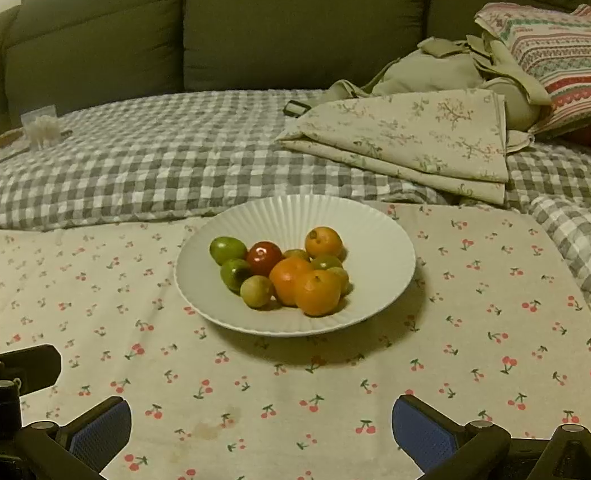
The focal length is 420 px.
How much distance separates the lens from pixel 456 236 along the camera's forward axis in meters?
0.431

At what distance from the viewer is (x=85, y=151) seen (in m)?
0.591

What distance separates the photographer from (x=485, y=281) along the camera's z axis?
0.367 meters

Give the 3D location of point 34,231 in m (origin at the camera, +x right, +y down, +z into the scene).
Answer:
(-0.382, -0.024, 0.536)

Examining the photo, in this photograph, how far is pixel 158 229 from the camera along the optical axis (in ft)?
1.646

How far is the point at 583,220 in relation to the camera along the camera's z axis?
37.2 cm

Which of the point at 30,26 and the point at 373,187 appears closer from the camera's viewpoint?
the point at 373,187

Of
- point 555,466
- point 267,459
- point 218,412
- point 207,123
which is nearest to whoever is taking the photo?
point 555,466

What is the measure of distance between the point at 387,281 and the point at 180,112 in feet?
2.038

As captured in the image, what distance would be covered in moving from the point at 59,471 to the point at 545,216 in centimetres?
49.1

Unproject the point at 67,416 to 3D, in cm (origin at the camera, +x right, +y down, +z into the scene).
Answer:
(-17.8, 13.3, 27.1)

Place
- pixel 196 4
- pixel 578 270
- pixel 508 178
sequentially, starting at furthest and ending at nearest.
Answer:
pixel 196 4
pixel 508 178
pixel 578 270

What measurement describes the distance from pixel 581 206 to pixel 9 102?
1.376m

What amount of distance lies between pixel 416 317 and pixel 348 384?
3.75 inches

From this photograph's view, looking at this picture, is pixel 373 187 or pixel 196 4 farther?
pixel 196 4

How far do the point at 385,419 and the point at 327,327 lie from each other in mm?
78

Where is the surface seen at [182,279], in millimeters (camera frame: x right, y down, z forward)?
(-97, 33, 354)

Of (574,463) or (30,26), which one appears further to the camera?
(30,26)

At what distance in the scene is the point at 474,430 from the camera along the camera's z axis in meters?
0.087

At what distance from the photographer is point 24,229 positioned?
53.7 centimetres

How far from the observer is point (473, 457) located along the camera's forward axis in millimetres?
72

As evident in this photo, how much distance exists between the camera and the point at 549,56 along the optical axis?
1.770 ft

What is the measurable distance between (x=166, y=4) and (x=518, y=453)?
1.136 metres
